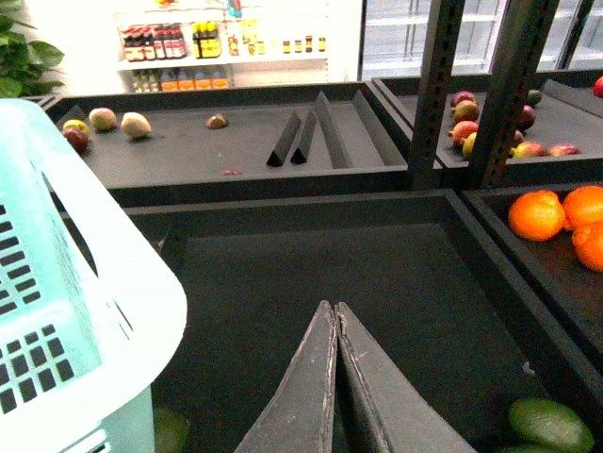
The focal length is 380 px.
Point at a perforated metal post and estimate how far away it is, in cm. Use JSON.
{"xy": [434, 85], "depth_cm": 68.3}
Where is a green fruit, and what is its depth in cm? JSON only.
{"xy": [551, 423], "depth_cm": 41.9}
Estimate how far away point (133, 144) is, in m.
1.199
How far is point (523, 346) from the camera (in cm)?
54.6
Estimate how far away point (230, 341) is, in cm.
57.6
